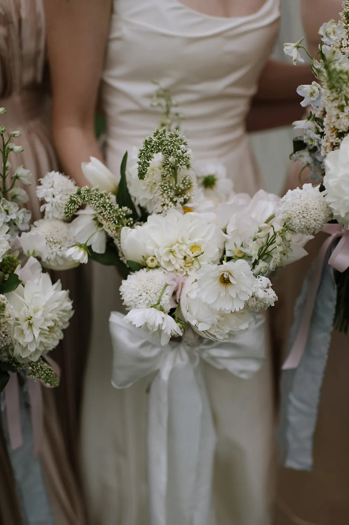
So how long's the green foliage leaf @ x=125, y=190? 100 millimetres.
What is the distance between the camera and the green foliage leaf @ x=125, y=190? 1056 millimetres.
